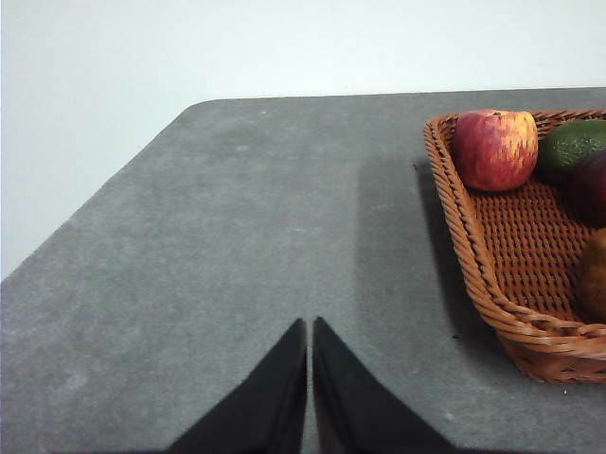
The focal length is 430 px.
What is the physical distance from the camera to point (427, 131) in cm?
38.7

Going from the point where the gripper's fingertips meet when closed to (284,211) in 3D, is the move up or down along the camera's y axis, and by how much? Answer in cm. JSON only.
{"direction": "up", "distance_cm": 4.5}

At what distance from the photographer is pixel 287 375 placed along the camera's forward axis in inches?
3.51

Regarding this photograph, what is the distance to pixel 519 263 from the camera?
0.305 m

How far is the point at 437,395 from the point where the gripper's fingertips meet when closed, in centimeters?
14.1

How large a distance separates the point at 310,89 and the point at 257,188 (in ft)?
1.066

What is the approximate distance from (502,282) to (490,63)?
497 millimetres

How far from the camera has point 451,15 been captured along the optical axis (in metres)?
0.634

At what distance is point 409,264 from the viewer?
326 mm

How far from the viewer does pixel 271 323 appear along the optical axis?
28.3cm

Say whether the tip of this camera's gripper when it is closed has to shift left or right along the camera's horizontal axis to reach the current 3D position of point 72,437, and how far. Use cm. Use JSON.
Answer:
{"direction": "left", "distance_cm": 12.3}

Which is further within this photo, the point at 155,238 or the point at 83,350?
the point at 155,238

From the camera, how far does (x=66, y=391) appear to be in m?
0.246

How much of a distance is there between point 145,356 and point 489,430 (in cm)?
19.7

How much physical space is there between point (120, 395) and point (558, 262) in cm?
29.5

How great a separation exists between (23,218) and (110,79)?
35.9 centimetres

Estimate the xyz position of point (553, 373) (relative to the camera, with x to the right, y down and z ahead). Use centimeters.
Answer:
(11.9, 7.2, 21.2)

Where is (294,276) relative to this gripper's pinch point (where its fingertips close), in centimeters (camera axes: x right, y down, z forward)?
(-1.3, 0.7, 19.9)

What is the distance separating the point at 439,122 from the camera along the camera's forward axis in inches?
15.86

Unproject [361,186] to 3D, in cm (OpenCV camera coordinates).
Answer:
(5.2, -4.2, 43.7)

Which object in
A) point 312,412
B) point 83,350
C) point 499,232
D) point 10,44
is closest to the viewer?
point 312,412

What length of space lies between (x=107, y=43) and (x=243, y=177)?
41.8 cm

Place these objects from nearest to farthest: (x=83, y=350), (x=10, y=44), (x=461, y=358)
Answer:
1. (x=461, y=358)
2. (x=83, y=350)
3. (x=10, y=44)

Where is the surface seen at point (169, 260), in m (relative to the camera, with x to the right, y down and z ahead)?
(-0.113, 0.027, 0.348)

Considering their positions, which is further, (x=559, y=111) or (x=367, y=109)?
(x=367, y=109)

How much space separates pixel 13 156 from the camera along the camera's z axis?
803mm

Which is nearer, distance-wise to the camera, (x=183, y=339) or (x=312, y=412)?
(x=312, y=412)
